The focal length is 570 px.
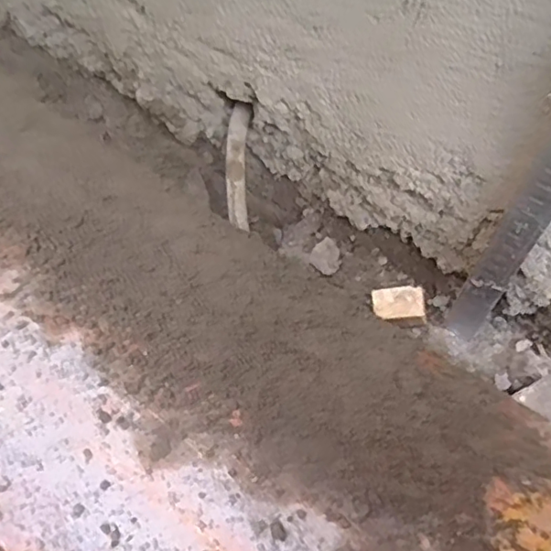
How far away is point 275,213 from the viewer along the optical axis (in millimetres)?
762

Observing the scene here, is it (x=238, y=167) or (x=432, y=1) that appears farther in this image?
(x=238, y=167)

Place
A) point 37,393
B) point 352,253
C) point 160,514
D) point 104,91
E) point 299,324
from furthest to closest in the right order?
point 104,91 → point 352,253 → point 299,324 → point 37,393 → point 160,514

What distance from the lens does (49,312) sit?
1.703 feet

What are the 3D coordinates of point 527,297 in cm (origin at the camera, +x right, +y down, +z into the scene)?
(24.8, 2.2, 56.0)

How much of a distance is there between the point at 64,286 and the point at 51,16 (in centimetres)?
38.5

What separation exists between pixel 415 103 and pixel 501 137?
0.075 metres

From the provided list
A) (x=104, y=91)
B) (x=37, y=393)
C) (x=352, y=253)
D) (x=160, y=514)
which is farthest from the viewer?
(x=104, y=91)

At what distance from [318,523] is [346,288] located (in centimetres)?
31.7

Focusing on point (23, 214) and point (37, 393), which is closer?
point (37, 393)

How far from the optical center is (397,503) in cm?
42.8

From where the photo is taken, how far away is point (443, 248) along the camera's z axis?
0.592 meters

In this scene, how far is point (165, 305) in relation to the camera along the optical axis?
1.771ft

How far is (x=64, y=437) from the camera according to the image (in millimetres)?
430

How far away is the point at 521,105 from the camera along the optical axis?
1.351 ft

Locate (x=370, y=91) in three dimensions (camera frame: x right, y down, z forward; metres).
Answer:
(0.082, -0.158, 0.489)

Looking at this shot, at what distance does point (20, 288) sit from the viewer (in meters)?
0.532

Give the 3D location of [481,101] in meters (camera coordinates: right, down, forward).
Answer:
(0.156, -0.132, 0.429)

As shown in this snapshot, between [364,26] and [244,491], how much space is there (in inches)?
14.47

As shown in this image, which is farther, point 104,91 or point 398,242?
point 104,91

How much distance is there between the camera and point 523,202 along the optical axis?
1.450 ft

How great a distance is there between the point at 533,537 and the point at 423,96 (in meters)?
0.352

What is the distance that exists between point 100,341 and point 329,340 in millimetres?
208
